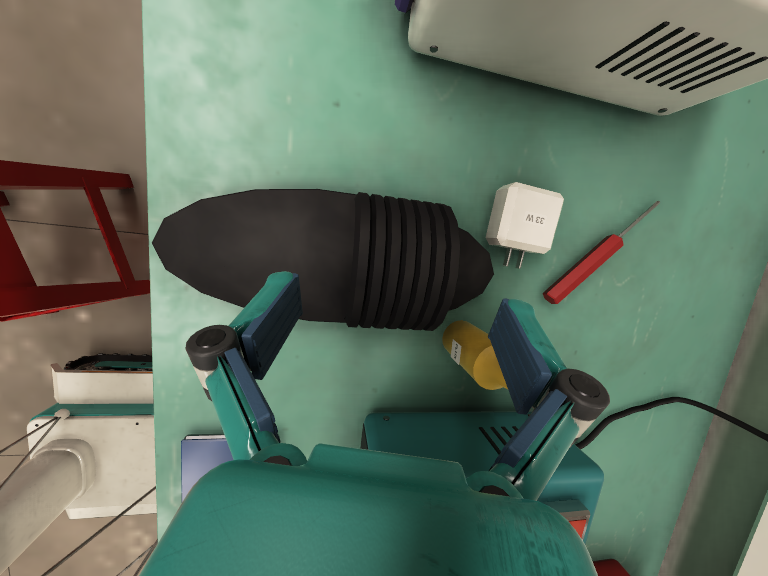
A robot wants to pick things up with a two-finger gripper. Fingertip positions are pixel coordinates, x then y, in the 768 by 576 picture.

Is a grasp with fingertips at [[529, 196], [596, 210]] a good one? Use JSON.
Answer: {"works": false, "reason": "finger_hits_object"}

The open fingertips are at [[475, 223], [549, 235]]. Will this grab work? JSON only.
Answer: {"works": true}

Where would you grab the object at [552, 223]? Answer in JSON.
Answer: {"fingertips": [[515, 262], [516, 174]]}

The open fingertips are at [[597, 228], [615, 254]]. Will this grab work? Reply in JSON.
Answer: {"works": true}

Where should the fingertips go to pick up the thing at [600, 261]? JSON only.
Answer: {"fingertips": [[568, 254], [585, 282]]}

